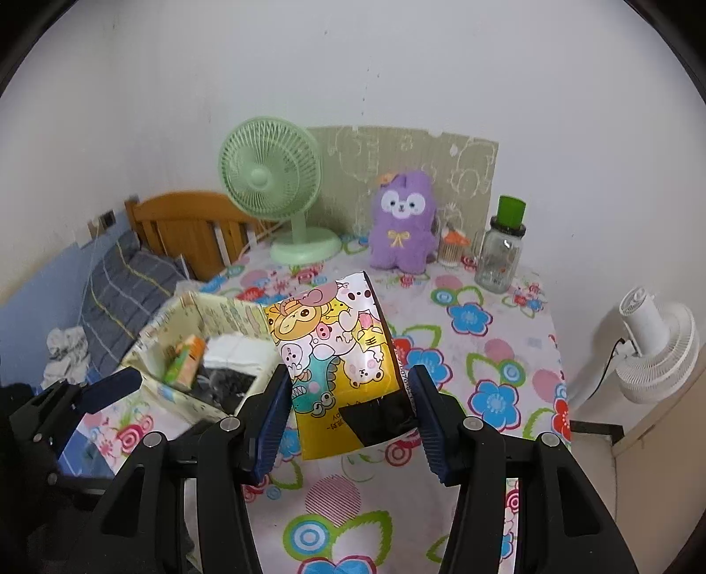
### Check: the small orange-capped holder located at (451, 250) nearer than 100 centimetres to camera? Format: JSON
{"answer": true}

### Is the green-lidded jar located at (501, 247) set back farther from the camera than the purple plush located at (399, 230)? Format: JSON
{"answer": false}

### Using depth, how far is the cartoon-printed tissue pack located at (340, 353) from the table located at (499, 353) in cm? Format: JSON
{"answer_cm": 35.9}

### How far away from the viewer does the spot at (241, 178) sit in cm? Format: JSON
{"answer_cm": 44.5}

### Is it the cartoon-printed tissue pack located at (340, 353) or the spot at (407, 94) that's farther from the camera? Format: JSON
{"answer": "spot at (407, 94)"}

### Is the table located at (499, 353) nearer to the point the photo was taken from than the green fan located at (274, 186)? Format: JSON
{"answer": true}

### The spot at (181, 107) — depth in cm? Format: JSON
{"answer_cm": 60.5}

